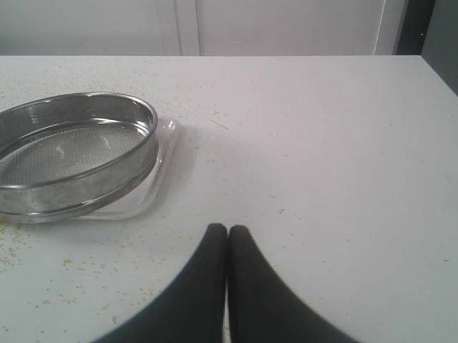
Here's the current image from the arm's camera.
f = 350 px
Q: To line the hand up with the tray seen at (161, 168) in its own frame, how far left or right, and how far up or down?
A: left: 7 cm; down: 9 cm
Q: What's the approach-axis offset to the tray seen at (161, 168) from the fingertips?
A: approx. 28 cm
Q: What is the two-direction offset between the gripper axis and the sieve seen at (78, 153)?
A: left: 18 cm; down: 8 cm
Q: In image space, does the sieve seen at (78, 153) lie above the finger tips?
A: yes
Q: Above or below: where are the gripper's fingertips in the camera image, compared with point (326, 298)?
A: above
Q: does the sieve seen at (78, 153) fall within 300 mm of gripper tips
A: no
